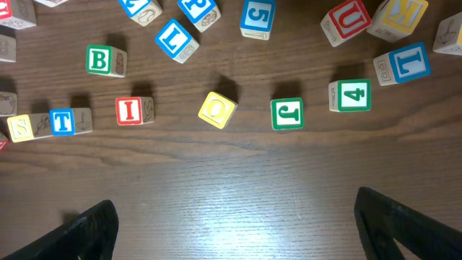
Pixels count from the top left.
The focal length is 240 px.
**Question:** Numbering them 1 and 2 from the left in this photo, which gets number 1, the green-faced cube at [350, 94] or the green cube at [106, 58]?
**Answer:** the green cube

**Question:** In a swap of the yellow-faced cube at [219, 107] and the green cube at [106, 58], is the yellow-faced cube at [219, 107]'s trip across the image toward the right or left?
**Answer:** left

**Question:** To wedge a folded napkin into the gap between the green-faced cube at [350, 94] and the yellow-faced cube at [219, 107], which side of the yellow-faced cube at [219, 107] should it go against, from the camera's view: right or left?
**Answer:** right

